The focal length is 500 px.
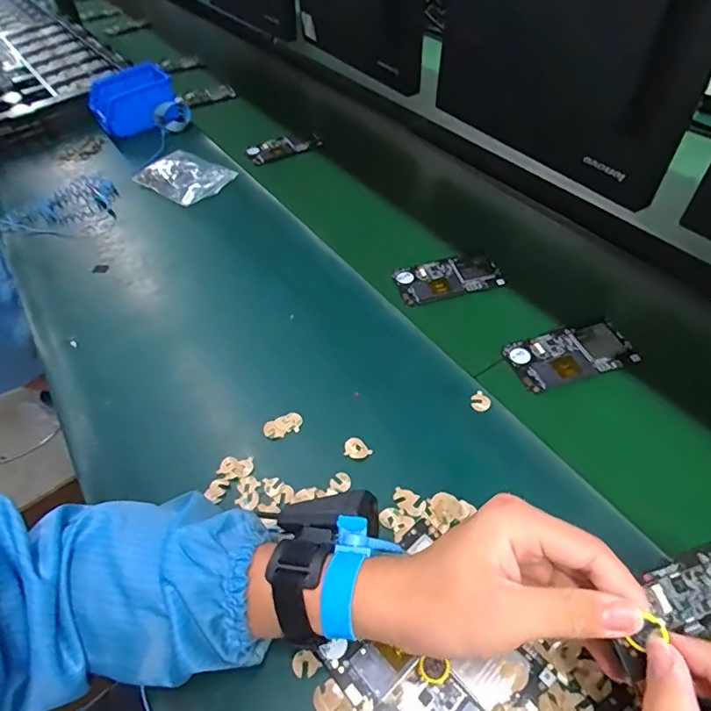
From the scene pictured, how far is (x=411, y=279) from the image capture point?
611 millimetres

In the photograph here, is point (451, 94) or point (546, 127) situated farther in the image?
point (451, 94)

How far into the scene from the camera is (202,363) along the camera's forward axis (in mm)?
544

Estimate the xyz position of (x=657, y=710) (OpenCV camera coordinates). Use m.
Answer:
(0.133, 0.157, 0.222)

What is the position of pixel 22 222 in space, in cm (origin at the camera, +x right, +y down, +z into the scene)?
(-47.9, -19.1, 72.4)

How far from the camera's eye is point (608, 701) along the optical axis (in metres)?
0.32

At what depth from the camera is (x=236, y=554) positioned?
32.2 cm

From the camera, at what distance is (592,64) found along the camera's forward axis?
1.811 feet

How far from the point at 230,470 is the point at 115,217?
0.48 m

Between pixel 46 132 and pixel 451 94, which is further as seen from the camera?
pixel 46 132

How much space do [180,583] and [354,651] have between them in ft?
0.43

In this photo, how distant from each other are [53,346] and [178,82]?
0.83 metres

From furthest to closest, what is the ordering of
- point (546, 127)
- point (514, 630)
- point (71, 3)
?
point (71, 3)
point (546, 127)
point (514, 630)

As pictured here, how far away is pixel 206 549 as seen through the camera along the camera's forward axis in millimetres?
318

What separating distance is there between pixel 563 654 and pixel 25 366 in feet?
3.72

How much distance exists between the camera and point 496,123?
70.7 centimetres

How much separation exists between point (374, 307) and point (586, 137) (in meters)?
0.33

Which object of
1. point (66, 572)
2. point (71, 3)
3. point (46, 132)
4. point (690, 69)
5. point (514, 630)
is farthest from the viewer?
point (71, 3)

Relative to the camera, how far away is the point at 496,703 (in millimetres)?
320

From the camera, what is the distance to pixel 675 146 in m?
0.54

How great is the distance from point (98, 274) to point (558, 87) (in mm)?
619

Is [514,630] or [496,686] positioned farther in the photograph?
[496,686]

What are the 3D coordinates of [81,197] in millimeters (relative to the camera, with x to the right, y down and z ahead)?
(-414, -239, 760)
